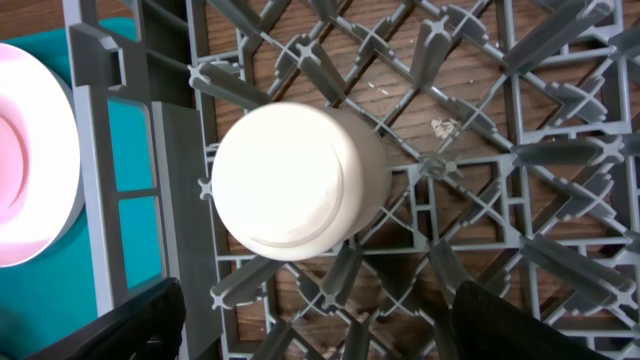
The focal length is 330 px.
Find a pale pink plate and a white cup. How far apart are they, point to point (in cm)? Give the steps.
Pale pink plate: at (41, 184), depth: about 27.5 cm
White cup: at (301, 174), depth: about 11.0 cm
Gap in the image plane: about 23.1 cm
Depth gap = 27.5 - 11.0 = 16.5 cm
Total distance = sqrt(gap in the image plane^2 + depth gap^2) = sqrt(23.1^2 + 16.5^2) = 28.4 cm
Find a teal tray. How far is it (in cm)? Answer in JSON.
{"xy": [47, 293], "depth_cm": 28.6}
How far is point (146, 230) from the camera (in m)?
0.259
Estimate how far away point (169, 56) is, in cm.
21.3
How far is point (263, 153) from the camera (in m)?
0.112
